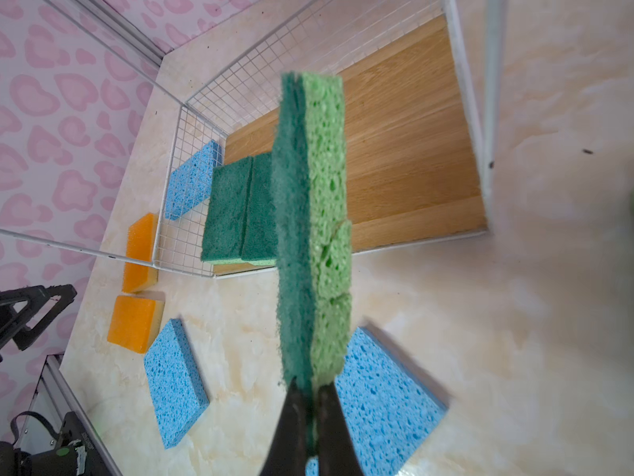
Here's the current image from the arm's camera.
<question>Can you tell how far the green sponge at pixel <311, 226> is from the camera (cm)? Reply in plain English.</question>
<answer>The distance between the lens and the green sponge at pixel <311, 226> is 8.9 centimetres.</answer>
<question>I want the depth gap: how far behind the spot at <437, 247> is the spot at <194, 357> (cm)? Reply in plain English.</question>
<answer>From the viewpoint, the spot at <194, 357> is farther than the spot at <437, 247> by approximately 11.7 centimetres.</answer>
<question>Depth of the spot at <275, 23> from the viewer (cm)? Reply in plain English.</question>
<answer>Looking through the camera, the spot at <275, 23> is about 41.0 centimetres away.</answer>
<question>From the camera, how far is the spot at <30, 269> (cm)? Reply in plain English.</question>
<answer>The estimated depth of the spot at <30, 269> from the camera is 55.3 centimetres.</answer>
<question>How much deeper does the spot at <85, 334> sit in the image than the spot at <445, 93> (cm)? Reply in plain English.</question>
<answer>Along the optical axis, the spot at <85, 334> is offset behind the spot at <445, 93> by 29.2 centimetres.</answer>
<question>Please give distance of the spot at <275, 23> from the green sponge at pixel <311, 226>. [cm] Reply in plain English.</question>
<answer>The vector from the spot at <275, 23> to the green sponge at pixel <311, 226> has a length of 44.8 centimetres.</answer>
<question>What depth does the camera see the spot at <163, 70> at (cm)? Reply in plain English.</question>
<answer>The estimated depth of the spot at <163, 70> from the camera is 63.0 centimetres.</answer>
